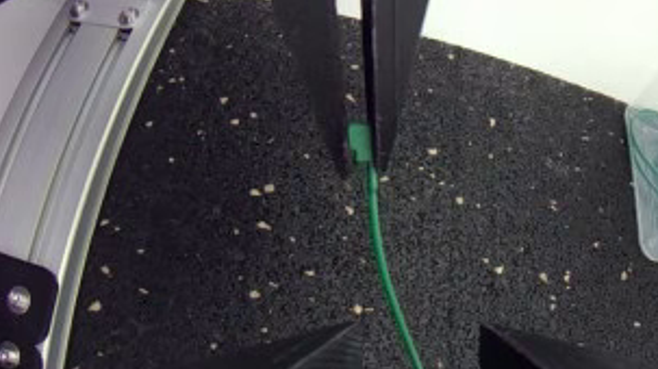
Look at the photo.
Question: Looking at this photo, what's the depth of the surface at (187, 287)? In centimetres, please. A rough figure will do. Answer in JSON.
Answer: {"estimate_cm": 26}

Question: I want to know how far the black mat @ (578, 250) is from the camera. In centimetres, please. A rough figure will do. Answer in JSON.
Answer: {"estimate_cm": 30}

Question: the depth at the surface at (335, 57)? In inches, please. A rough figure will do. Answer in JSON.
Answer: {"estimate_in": 4}

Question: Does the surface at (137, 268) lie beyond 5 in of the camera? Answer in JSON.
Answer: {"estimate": true}

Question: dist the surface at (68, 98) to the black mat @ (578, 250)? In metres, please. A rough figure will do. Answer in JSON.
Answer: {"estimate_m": 0.34}

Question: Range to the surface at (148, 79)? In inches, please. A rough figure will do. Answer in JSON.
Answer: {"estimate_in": 12}

